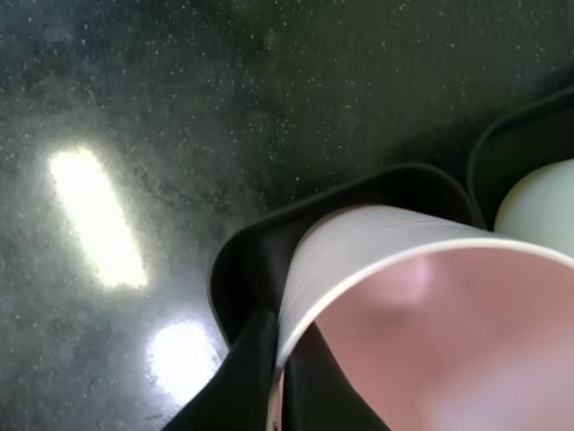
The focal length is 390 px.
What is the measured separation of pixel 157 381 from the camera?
16.3cm

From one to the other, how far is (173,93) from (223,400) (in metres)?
0.13

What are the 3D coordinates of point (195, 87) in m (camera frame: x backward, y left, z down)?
(-0.161, 0.039, -0.054)

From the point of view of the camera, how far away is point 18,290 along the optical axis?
0.503 feet

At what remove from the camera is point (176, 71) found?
0.16 m

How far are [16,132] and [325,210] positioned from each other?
13.2cm

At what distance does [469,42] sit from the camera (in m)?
0.18

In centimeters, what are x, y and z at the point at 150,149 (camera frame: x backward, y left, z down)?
(-15.9, 5.8, -2.8)

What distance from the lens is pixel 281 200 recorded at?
0.551 feet

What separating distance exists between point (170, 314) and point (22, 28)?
0.13 metres

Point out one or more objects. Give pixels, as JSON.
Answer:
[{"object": "pink cup", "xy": [447, 323]}]

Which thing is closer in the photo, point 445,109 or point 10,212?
point 10,212

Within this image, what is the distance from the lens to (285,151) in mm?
167

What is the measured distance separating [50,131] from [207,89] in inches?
2.64

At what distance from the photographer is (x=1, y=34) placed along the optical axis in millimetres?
149

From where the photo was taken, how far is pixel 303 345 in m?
0.08
